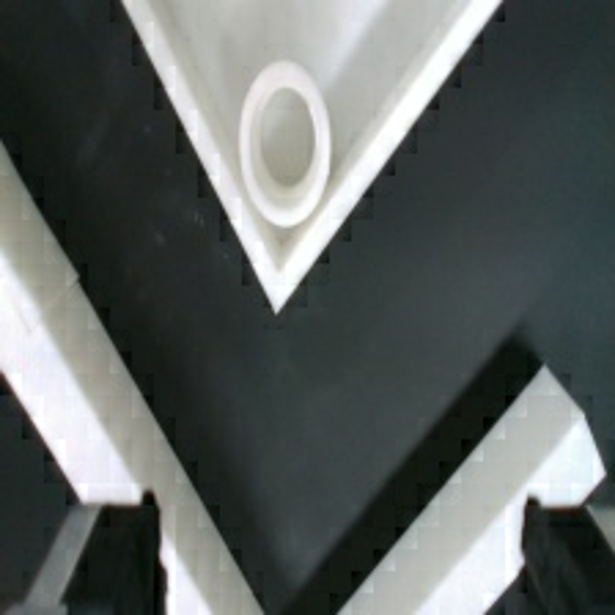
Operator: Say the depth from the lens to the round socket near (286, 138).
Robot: 17.8 centimeters
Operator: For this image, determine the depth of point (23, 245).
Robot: 16.6 centimeters
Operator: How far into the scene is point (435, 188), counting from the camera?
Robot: 18.6 centimeters
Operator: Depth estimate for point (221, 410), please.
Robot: 20.0 centimeters
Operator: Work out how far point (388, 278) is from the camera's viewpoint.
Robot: 19.2 centimeters
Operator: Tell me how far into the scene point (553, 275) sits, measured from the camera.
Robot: 19.5 centimeters
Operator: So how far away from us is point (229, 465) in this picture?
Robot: 20.4 centimeters
